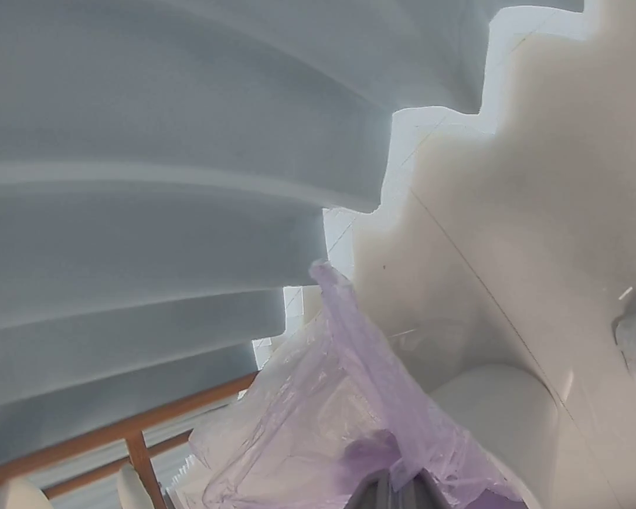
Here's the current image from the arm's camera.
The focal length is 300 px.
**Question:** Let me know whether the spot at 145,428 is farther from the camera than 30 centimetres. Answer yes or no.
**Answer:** yes

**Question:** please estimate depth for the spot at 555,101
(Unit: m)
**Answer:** 0.30

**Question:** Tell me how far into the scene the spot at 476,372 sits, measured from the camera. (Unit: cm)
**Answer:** 34

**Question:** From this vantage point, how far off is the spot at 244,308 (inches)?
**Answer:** 24

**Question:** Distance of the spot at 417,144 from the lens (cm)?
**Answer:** 45

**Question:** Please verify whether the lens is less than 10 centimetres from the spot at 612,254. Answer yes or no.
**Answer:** no

